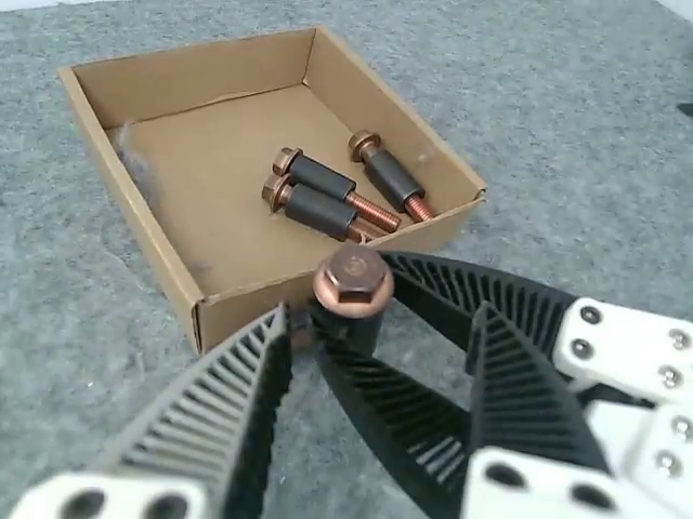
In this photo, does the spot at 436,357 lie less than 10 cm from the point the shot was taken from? nope
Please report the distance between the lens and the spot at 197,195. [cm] 28.1 cm
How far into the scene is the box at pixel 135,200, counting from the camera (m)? 0.212 m
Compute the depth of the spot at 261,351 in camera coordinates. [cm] 11.0 cm
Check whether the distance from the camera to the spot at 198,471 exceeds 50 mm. yep
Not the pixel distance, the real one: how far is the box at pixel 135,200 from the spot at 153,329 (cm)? 6.0 cm
